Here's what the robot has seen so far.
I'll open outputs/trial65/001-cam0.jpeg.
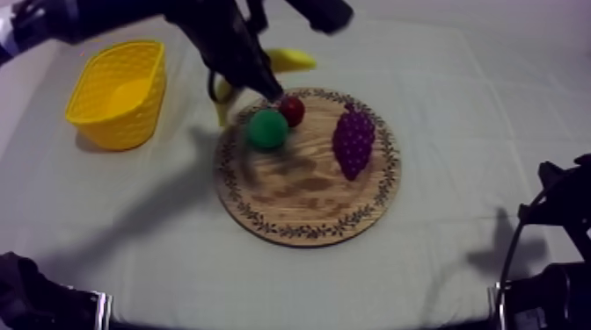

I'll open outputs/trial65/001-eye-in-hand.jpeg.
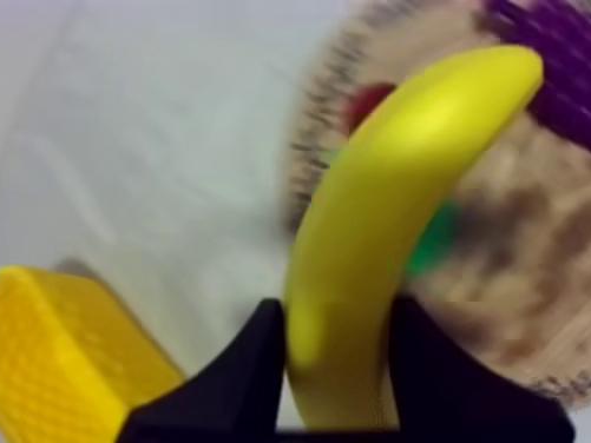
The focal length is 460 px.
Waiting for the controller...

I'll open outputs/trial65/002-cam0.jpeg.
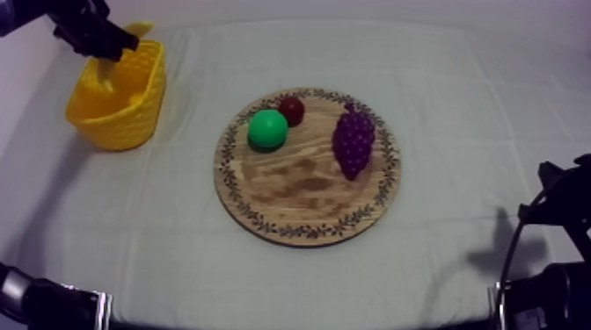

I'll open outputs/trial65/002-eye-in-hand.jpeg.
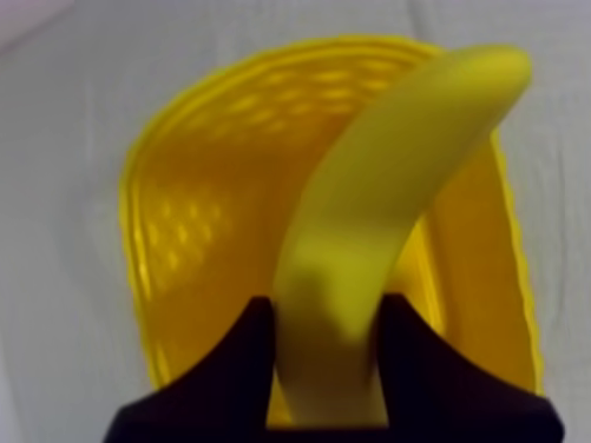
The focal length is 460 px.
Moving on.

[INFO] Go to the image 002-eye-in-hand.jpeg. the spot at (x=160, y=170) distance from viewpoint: 0.249 meters
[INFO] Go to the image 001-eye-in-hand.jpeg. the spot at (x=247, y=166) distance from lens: 0.376 meters
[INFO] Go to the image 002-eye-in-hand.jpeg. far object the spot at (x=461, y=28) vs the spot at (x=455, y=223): the spot at (x=461, y=28)
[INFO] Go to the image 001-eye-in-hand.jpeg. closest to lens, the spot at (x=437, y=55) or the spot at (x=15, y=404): the spot at (x=437, y=55)
